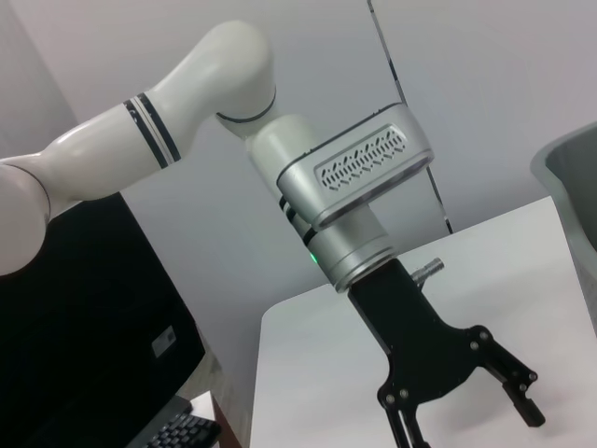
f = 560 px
From where the picture was taken, the plain pale grey wall @ (309,55) is about 0.709 m away.
Relative to the camera, the keyboard @ (182,433) sits at a depth of 0.940 m.
The depth at point (35,368) is 0.741 m.
The estimated depth of point (133,36) from the camera is 0.697 m.
The Euclidean distance from the keyboard @ (182,433) to the plain pale grey wall @ (309,55) measures 0.636 m.
Point (112,147) is at a depth of 0.441 m.
Straight-line distance, point (261,59) to point (133,36): 0.320 m.
Measured from the camera, point (443,50) is 0.711 m away.
